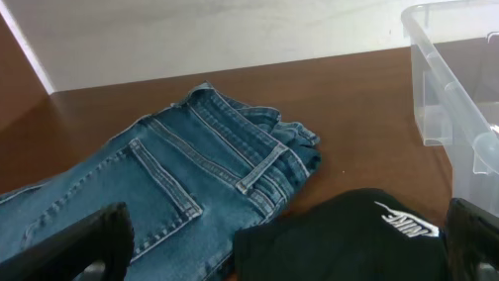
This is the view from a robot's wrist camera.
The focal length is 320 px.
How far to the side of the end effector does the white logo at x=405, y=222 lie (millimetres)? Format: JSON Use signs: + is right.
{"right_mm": 81}
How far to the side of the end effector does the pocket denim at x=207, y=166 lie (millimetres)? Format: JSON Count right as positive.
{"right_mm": -86}
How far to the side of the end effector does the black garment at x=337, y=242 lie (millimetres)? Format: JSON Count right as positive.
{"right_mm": 33}
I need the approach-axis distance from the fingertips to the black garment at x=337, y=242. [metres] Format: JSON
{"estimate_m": 0.092}
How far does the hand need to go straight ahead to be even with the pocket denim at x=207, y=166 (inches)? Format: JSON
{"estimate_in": 7.8}
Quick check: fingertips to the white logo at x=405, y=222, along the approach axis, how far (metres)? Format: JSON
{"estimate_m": 0.097}
